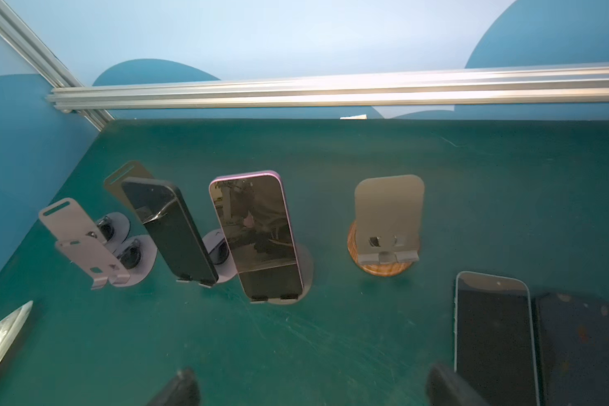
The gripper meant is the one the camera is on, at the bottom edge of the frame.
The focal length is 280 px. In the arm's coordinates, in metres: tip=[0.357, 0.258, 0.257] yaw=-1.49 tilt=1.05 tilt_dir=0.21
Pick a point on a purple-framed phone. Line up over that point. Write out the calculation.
Purple-framed phone: at (249, 197)
Spot straight below the gripper: (353, 400)
Error right in the image: about -0.073 m
Error up in the image: about 0.150 m
Image right, in the arm's axes = (cos(yaw), sin(yaw)) = (cos(-1.49), sin(-1.49)) = (0.081, -0.997)
Image up, in the arm's axes = (-sin(yaw), cos(yaw)) = (0.997, 0.081)
Move = error right * image right + error up * image up = -0.073 * (0.081, -0.997) + 0.150 * (0.997, 0.081) = (0.144, 0.085) m
New position = tip + move = (0.357, 0.258) + (0.144, 0.085) = (0.501, 0.343) m
Distance to move = sqrt(0.144^2 + 0.085^2) = 0.167 m
Lined up to begin with (within 0.02 m)? 0.167 >= 0.02, so no
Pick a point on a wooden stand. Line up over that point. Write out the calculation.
Wooden stand: at (380, 269)
Spot straight below the gripper: (353, 400)
Error right in the image: about 0.047 m
Error up in the image: about 0.131 m
Image right, in the arm's axes = (cos(yaw), sin(yaw)) = (cos(-1.49), sin(-1.49)) = (0.081, -0.997)
Image up, in the arm's axes = (-sin(yaw), cos(yaw)) = (0.997, 0.081)
Move = error right * image right + error up * image up = 0.047 * (0.081, -0.997) + 0.131 * (0.997, 0.081) = (0.134, -0.036) m
New position = tip + move = (0.357, 0.258) + (0.134, -0.036) = (0.491, 0.222) m
Distance to move = sqrt(0.134^2 + (-0.036)^2) = 0.139 m
Lined up to begin with (within 0.02 m)? 0.139 >= 0.02, so no
